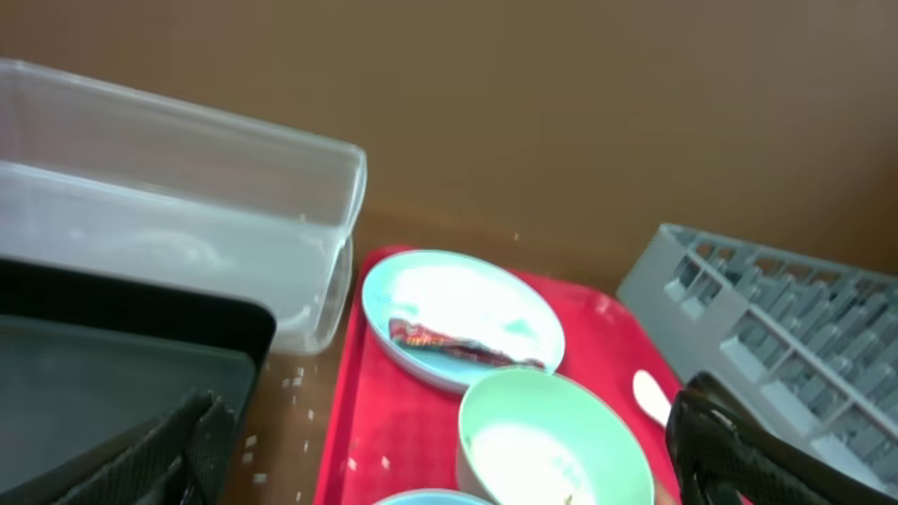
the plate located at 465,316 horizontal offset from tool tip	right: 14 millimetres
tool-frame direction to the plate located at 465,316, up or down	down
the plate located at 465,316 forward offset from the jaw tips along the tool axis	288 millimetres
